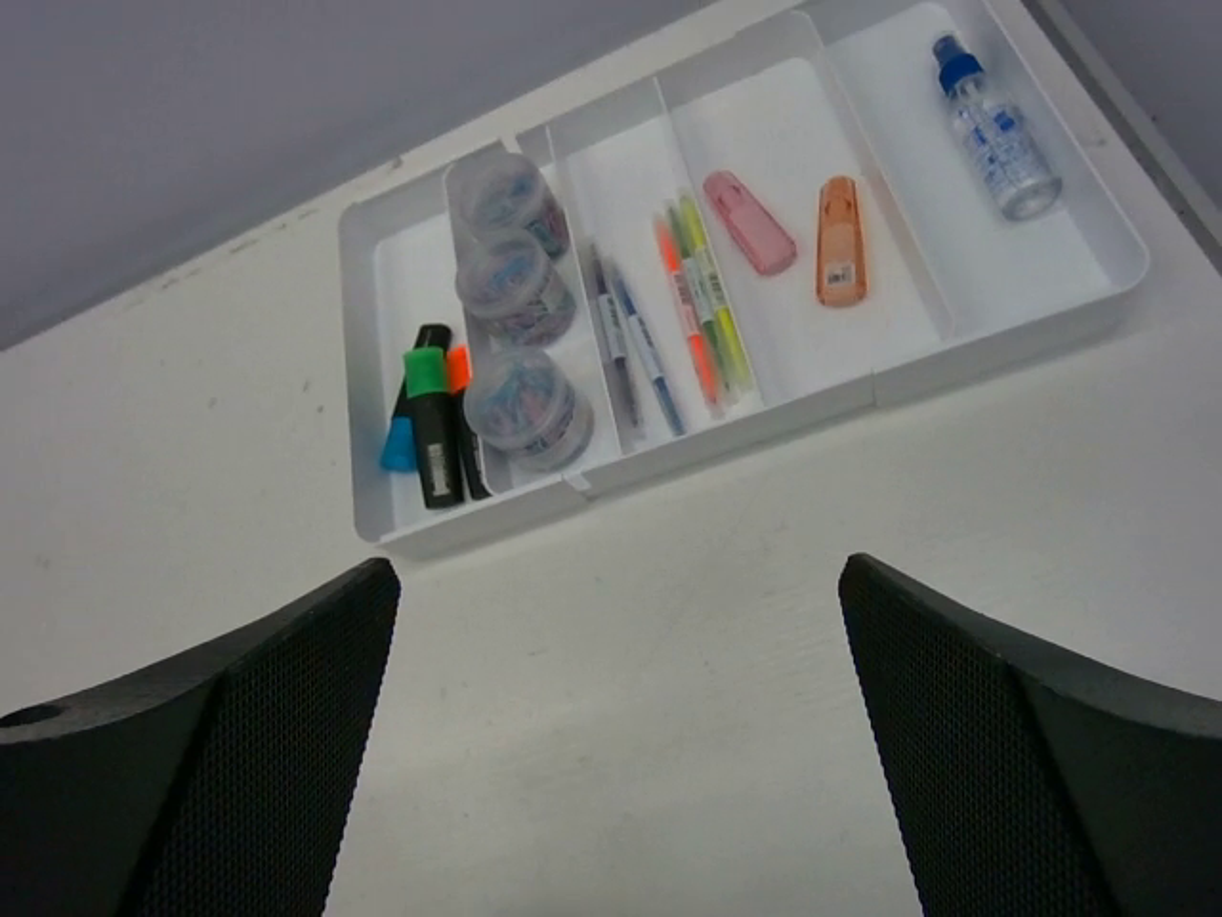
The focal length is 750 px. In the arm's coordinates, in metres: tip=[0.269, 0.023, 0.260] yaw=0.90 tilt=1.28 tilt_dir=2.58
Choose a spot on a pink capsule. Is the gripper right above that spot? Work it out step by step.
Pink capsule: pixel (749, 222)
Going straight down, the gripper lands at: (798, 686)
Gap right in the image ~ -0.005 m
Gap up in the image ~ 0.272 m
Image right, in the arm's axes = (cos(yaw), sin(yaw)) = (cos(0.90), sin(0.90)) = (0.622, 0.783)
Image up, in the arm's axes = (-sin(yaw), cos(yaw)) = (-0.783, 0.622)
Move = gap right * image right + gap up * image up = -0.005 * (0.622, 0.783) + 0.272 * (-0.783, 0.622) = (-0.216, 0.165) m
Target = tip + move = (0.269, 0.023) + (-0.216, 0.165) = (0.053, 0.188) m
Length of the move = sqrt((-0.216)**2 + 0.165**2) = 0.272 m
Lined up (within 0.02 m)? 0.272 >= 0.02, so no
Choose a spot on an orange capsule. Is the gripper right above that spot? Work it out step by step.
Orange capsule: pixel (837, 268)
Going straight down, the gripper lands at: (798, 686)
Gap right in the image ~ 0.043 m
Gap up in the image ~ 0.224 m
Image right, in the arm's axes = (cos(yaw), sin(yaw)) = (cos(0.90), sin(0.90)) = (0.622, 0.783)
Image up, in the arm's axes = (-sin(yaw), cos(yaw)) = (-0.783, 0.622)
Move = gap right * image right + gap up * image up = 0.043 * (0.622, 0.783) + 0.224 * (-0.783, 0.622) = (-0.149, 0.173) m
Target = tip + move = (0.269, 0.023) + (-0.149, 0.173) = (0.120, 0.196) m
Length of the move = sqrt((-0.149)**2 + 0.173**2) = 0.228 m
Lined up (within 0.02 m)? 0.228 >= 0.02, so no
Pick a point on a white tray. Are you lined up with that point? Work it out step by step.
White tray: pixel (993, 348)
Going straight down, the gripper lands at: (798, 686)
Gap right in the image ~ 0.113 m
Gap up in the image ~ 0.156 m
Image right, in the arm's axes = (cos(yaw), sin(yaw)) = (cos(0.90), sin(0.90)) = (0.622, 0.783)
Image up, in the arm's axes = (-sin(yaw), cos(yaw)) = (-0.783, 0.622)
Move = gap right * image right + gap up * image up = 0.113 * (0.622, 0.783) + 0.156 * (-0.783, 0.622) = (-0.052, 0.186) m
Target = tip + move = (0.269, 0.023) + (-0.052, 0.186) = (0.217, 0.209) m
Length of the move = sqrt((-0.052)**2 + 0.186**2) = 0.193 m
Lined up (within 0.02 m)? 0.193 >= 0.02, so no
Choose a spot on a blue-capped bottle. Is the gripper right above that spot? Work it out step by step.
Blue-capped bottle: pixel (993, 130)
Going straight down, the gripper lands at: (798, 686)
Gap right in the image ~ 0.137 m
Gap up in the image ~ 0.294 m
Image right, in the arm's axes = (cos(yaw), sin(yaw)) = (cos(0.90), sin(0.90)) = (0.622, 0.783)
Image up, in the arm's axes = (-sin(yaw), cos(yaw)) = (-0.783, 0.622)
Move = gap right * image right + gap up * image up = 0.137 * (0.622, 0.783) + 0.294 * (-0.783, 0.622) = (-0.145, 0.290) m
Target = tip + move = (0.269, 0.023) + (-0.145, 0.290) = (0.124, 0.313) m
Length of the move = sqrt((-0.145)**2 + 0.290**2) = 0.324 m
Lined up (within 0.02 m)? 0.324 >= 0.02, so no
